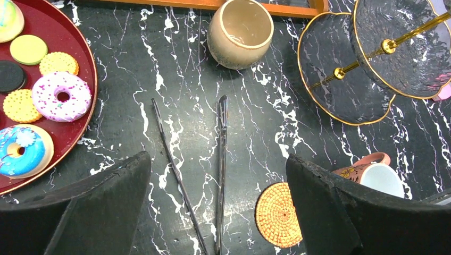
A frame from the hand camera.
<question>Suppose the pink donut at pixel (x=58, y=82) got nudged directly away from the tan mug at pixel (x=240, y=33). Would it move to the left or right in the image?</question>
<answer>Left</answer>
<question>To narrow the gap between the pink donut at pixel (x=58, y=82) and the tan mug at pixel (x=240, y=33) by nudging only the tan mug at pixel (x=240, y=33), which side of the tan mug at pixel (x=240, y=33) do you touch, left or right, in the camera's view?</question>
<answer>Right</answer>
